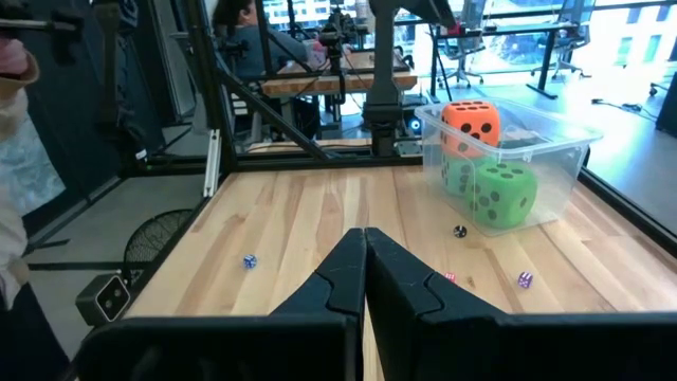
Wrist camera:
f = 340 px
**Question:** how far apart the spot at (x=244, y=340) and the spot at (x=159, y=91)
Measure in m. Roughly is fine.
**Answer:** Approximately 4.2 metres

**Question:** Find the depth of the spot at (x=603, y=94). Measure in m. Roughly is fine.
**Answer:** Approximately 3.7 metres

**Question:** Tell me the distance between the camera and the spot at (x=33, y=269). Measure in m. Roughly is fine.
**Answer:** Approximately 1.9 metres

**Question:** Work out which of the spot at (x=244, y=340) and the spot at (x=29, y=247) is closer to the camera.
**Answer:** The spot at (x=244, y=340)

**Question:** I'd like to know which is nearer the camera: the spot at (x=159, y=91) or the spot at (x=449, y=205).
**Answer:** The spot at (x=449, y=205)

